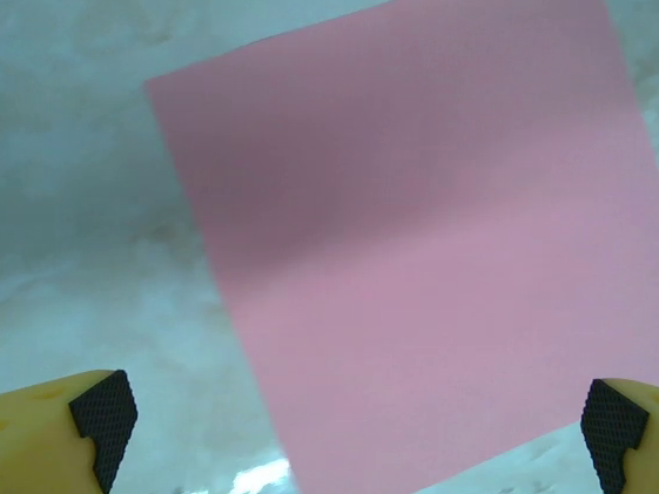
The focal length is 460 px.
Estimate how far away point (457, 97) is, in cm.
19.4
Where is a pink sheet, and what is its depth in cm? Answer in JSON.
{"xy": [418, 173], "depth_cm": 19.2}
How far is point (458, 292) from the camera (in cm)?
19.5
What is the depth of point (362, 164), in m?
0.19
